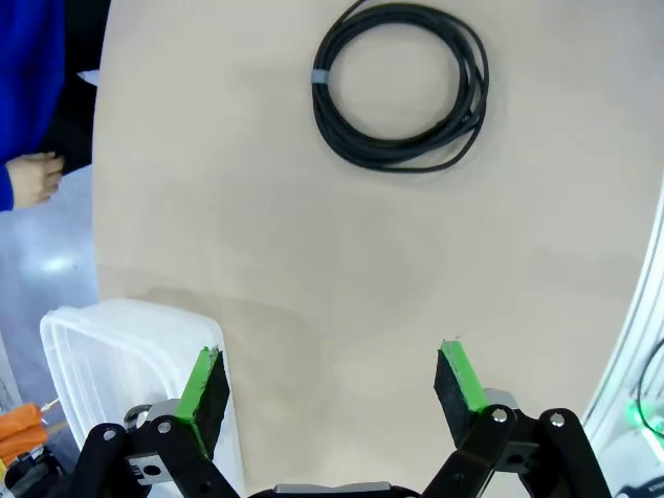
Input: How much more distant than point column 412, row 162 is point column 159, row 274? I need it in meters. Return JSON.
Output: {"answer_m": 0.101}
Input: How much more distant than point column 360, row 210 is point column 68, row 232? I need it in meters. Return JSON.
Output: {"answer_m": 1.399}
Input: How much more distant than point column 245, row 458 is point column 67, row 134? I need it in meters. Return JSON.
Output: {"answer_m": 0.126}
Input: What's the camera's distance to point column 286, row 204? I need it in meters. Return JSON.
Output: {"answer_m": 0.336}
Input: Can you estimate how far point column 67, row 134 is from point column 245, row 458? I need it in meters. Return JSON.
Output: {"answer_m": 0.632}
